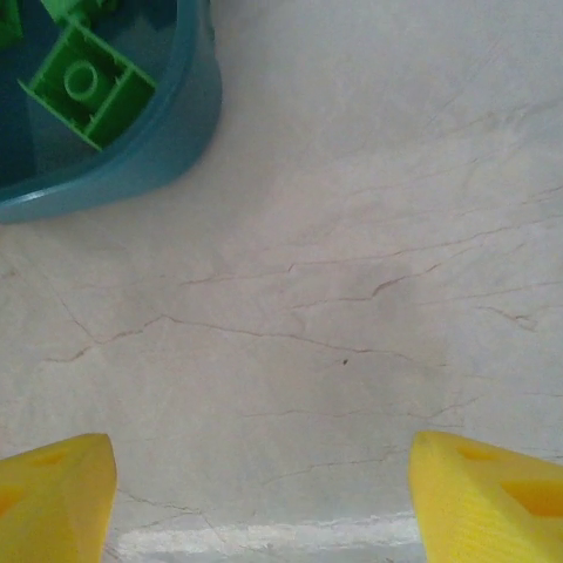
> Calculate the gripper-frame translation, excluding approach, that aligns the gripper with the green lego near (87, 85). I need it in cm. A rough figure will do.
6 left and 6 up
> How far must the jaws travel forward to reach the level of the green lego near (87, 85)? I need it in cm. A rough figure will do. Just the number.
12
